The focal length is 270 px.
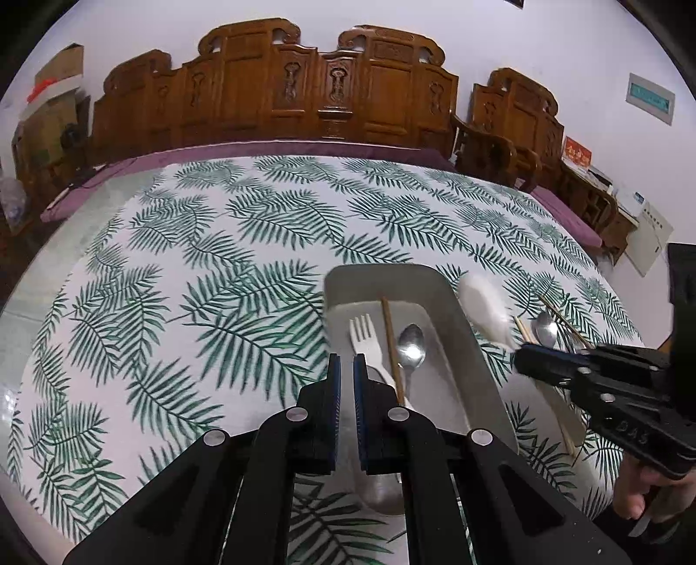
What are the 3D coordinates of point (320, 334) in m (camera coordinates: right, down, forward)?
(-0.026, 0.038, 0.259)

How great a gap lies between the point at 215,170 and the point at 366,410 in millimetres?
630

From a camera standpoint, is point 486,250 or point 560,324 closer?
point 560,324

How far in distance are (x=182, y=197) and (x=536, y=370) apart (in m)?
0.579

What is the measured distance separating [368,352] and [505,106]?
5.185ft

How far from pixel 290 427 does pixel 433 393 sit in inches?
7.23

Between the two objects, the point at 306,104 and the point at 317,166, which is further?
the point at 306,104

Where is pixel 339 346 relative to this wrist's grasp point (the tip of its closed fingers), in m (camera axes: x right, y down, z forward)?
(-0.007, 0.013, 0.117)

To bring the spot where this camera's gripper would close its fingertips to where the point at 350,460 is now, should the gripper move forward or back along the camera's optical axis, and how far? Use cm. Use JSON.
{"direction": "forward", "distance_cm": 4.9}

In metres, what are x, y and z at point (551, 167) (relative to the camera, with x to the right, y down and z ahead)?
(1.276, -0.802, 1.164)

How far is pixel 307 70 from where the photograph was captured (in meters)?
0.913

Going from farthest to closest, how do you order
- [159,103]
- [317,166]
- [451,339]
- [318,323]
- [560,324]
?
[159,103], [317,166], [560,324], [318,323], [451,339]

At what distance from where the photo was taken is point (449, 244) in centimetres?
39.5

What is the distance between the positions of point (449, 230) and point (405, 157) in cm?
77.7

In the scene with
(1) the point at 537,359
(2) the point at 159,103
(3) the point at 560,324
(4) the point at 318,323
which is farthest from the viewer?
(2) the point at 159,103

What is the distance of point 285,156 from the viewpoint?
591mm

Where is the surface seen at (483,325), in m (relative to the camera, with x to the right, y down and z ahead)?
(0.090, 0.020, 0.161)

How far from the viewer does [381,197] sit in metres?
0.476

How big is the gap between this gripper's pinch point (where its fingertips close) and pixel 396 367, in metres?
0.115

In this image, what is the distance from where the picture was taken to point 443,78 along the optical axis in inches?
37.33

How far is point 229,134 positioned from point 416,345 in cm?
132.6

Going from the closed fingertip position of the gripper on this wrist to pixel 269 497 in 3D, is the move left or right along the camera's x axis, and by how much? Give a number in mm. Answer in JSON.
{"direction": "left", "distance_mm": 18}

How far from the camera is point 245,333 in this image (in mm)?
250

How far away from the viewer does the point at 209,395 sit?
20.0 cm

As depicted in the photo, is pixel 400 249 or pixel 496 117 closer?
pixel 400 249

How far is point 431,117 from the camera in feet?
3.512

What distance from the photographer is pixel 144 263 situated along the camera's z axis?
29.8 cm
